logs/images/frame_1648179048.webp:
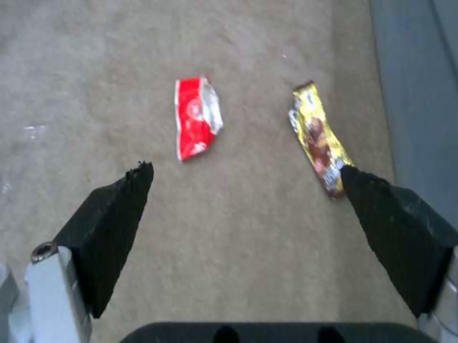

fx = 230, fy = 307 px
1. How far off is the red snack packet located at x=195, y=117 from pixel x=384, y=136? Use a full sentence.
A string stretched from pixel x=384, y=136 to the red snack packet located at x=195, y=117 would measure 42.4 centimetres.
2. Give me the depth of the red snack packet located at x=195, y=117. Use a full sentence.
The scene depth at the red snack packet located at x=195, y=117 is 47.9 centimetres.
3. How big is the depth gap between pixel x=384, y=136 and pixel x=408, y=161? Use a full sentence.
Subtracting the depth of pixel x=408, y=161 from that of pixel x=384, y=136 gives 11.7 centimetres.
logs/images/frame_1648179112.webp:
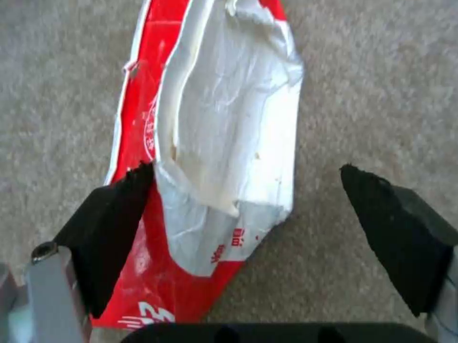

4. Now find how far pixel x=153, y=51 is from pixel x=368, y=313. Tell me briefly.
As the crow flies, pixel x=368, y=313 to pixel x=153, y=51 is 14.5 centimetres.
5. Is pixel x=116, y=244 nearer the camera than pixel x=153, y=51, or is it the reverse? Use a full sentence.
In the depth comparison of pixel x=116, y=244 and pixel x=153, y=51, the closer one is pixel x=116, y=244.
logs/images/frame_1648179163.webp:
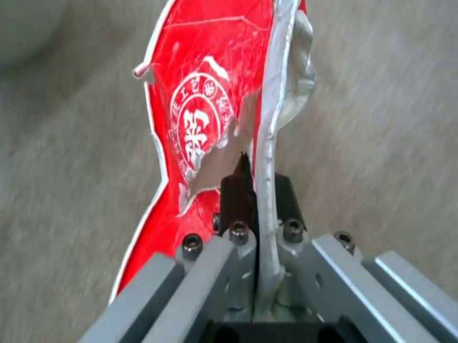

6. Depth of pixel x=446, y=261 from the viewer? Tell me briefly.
The z-distance from the camera to pixel x=446, y=261 is 18.4 centimetres.
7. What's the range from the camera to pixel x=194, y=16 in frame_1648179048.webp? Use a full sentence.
The camera sees pixel x=194, y=16 in frame_1648179048.webp at a depth of 66.8 centimetres.
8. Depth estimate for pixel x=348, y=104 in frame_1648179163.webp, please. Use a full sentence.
Seen from the camera, pixel x=348, y=104 in frame_1648179163.webp lies at a depth of 24.9 centimetres.
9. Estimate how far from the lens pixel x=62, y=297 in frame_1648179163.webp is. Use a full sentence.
Seen from the camera, pixel x=62, y=297 in frame_1648179163.webp lies at a depth of 19.5 centimetres.
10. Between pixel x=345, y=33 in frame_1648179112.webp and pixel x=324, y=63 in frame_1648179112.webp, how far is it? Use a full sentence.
The Euclidean distance from pixel x=324, y=63 in frame_1648179112.webp to pixel x=345, y=33 in frame_1648179112.webp measures 2.0 centimetres.
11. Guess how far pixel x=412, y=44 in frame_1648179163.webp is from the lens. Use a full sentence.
The camera sees pixel x=412, y=44 in frame_1648179163.webp at a depth of 27.5 centimetres.
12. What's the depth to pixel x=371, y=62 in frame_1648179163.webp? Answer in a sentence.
The camera's distance to pixel x=371, y=62 in frame_1648179163.webp comes out to 26.9 centimetres.
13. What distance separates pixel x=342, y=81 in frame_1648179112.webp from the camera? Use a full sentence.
The range from the camera to pixel x=342, y=81 in frame_1648179112.webp is 12.7 centimetres.
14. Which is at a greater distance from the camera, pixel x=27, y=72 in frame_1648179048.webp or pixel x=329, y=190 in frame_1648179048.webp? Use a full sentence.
Depth comparison of pixel x=27, y=72 in frame_1648179048.webp and pixel x=329, y=190 in frame_1648179048.webp: the farther is pixel x=27, y=72 in frame_1648179048.webp.
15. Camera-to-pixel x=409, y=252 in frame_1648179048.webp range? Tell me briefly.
Pixel x=409, y=252 in frame_1648179048.webp is at a depth of 8.1 centimetres.
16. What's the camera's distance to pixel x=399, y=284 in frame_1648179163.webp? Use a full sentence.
Looking through the camera, pixel x=399, y=284 in frame_1648179163.webp is about 6.9 centimetres away.
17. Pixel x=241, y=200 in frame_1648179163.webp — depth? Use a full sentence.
Along the camera's viewing axis, pixel x=241, y=200 in frame_1648179163.webp is 10.9 centimetres out.
